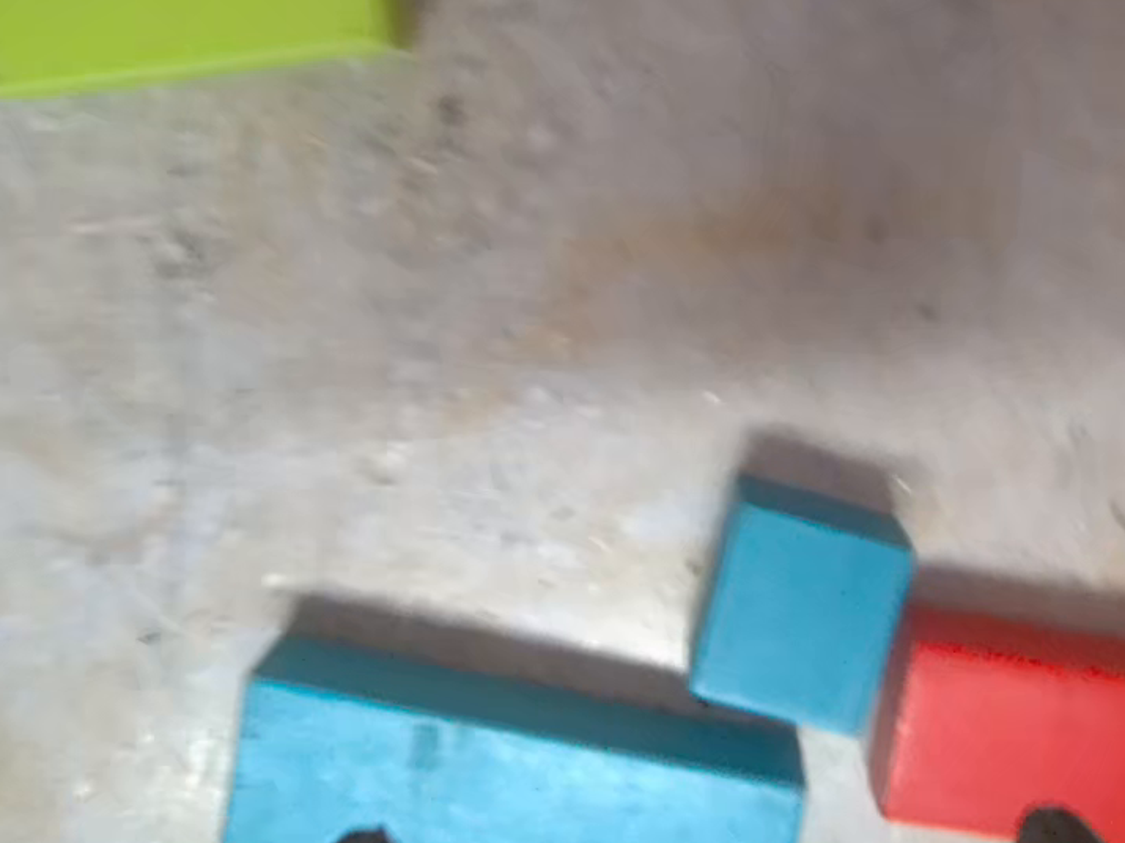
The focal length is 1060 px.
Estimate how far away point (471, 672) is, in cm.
17.7
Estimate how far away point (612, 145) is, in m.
0.167
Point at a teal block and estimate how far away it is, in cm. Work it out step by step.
Pixel: (809, 584)
Edges: (711, 583), (893, 631)
Size in the image = sqrt((893 - 711)^2 + (631 - 583)^2) = 188 px
Real size: about 2.9 cm
Distance = focal length * real size / size in the image = 1060 * 2.9 / 188 = 16.4 cm
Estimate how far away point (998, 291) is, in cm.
17.1
